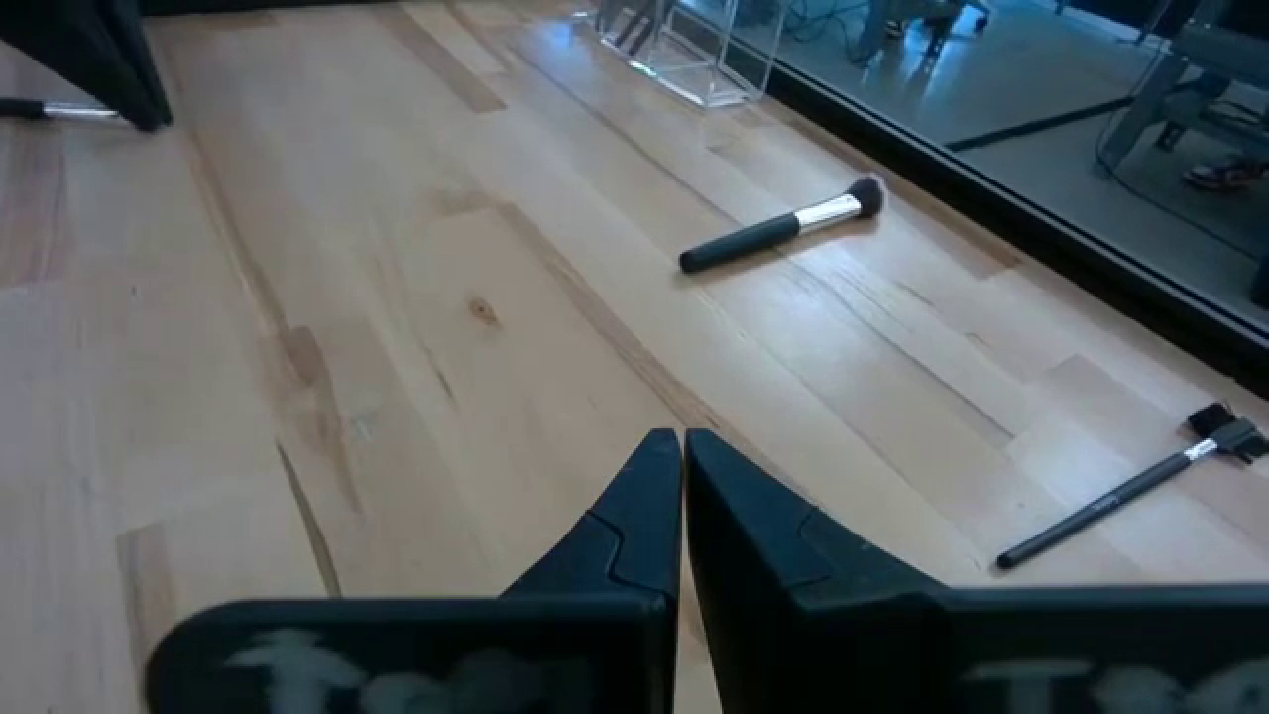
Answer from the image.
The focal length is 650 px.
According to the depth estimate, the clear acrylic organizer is 45 centimeters from the camera.
